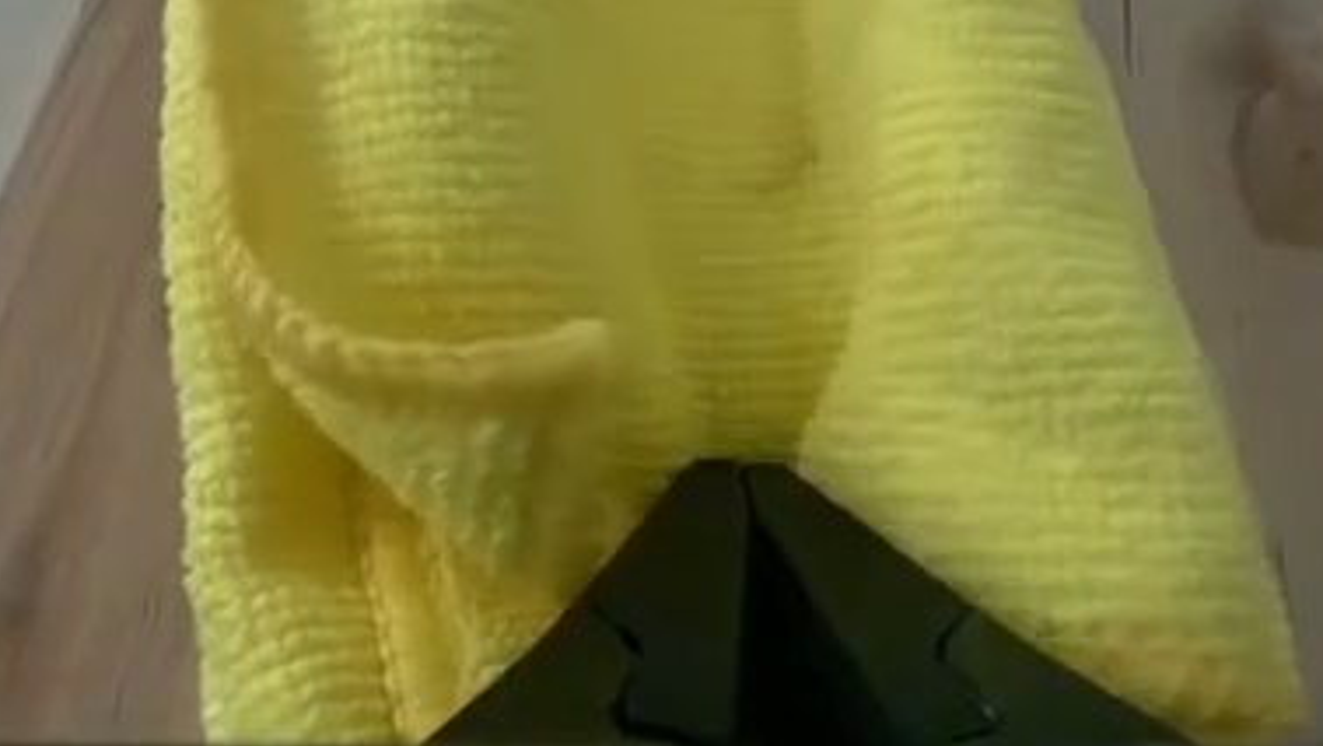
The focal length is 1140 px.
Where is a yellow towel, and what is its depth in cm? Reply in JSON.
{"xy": [649, 176], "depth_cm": 10.6}
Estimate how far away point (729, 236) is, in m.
0.105
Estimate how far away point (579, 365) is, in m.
0.090
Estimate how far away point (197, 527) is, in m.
0.090
